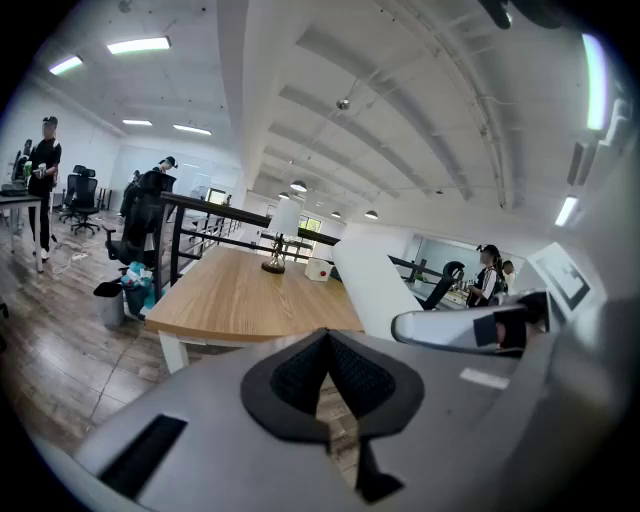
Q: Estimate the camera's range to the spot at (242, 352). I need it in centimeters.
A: 7.0 cm
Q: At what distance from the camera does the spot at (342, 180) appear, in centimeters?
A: 566.8 cm
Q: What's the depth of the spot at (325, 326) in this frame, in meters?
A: 0.449 m
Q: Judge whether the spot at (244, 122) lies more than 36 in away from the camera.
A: yes
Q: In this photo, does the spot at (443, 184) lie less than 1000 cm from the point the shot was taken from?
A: yes
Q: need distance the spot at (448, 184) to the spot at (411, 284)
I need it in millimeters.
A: 4223 mm
